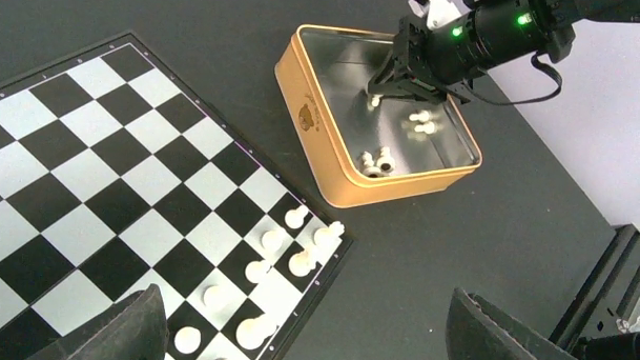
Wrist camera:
Before grasping the board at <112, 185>, should you move the gripper right? -> No.
How far is the white pawn at <272, 238> laterally from where the fingertips are, in mm? Use signs: + is right. -> -29
Please check if the fingers are aligned to the tan box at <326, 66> within 20 millimetres. -> No.
Quick one: depth of the tan box, in mm? -> 487
